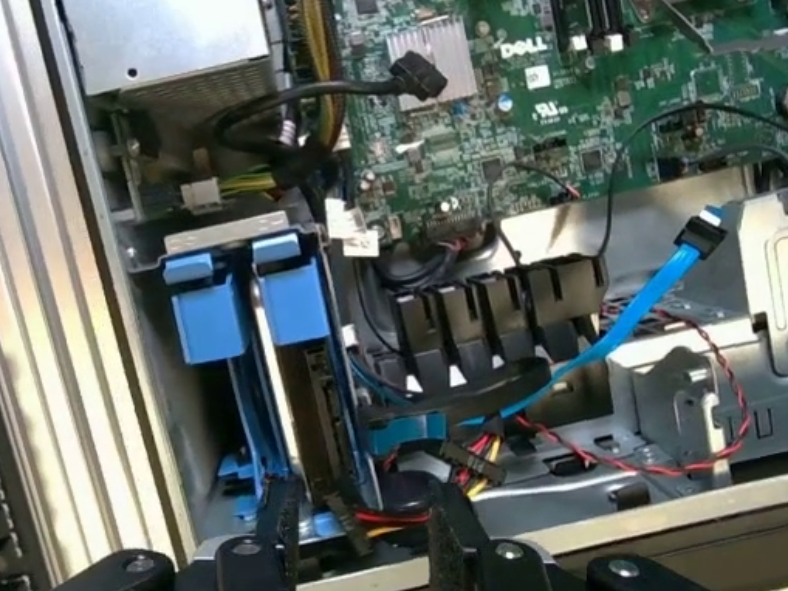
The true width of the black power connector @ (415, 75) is 2.5 centimeters.
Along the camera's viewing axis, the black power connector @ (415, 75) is 27.7 centimeters out.
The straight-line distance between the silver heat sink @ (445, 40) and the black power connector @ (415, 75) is 7.3 centimeters.
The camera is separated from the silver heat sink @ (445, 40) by 33.4 centimeters.
